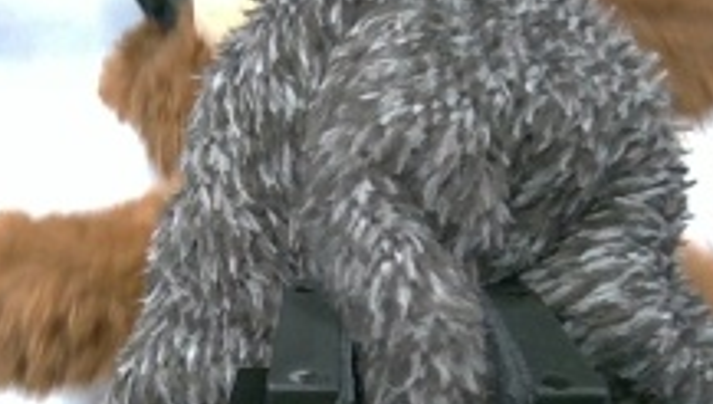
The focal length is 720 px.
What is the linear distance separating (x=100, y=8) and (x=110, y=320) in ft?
0.923

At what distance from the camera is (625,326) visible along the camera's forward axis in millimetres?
89

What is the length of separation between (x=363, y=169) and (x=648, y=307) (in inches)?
1.59

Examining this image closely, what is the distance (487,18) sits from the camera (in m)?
0.105

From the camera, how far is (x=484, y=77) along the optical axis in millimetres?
97

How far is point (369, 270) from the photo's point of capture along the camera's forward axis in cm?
8.5

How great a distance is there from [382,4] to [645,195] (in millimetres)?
47

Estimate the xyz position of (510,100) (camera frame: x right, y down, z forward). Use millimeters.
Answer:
(20, -13, 97)

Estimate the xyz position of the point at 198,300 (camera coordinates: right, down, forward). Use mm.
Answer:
(-22, 14, 97)

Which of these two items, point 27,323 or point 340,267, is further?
point 27,323

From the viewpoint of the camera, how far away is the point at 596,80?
105 millimetres

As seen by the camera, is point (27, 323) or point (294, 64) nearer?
point (294, 64)

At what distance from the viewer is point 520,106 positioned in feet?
0.318

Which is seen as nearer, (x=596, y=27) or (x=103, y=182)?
(x=596, y=27)

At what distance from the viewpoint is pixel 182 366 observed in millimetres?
93

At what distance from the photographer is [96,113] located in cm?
35.4
